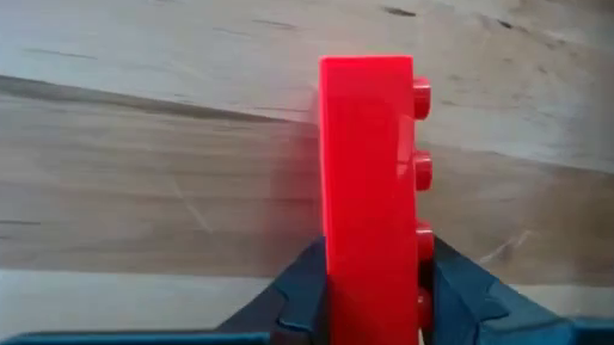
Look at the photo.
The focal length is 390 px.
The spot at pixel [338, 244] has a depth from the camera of 3.2 in.
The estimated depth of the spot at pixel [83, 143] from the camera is 3.9 in.
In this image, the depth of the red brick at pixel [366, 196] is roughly 3.2 in.
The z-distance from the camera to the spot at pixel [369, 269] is 3.2 in.
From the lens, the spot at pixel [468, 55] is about 5.0 in away.
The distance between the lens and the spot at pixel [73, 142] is 3.9 in.
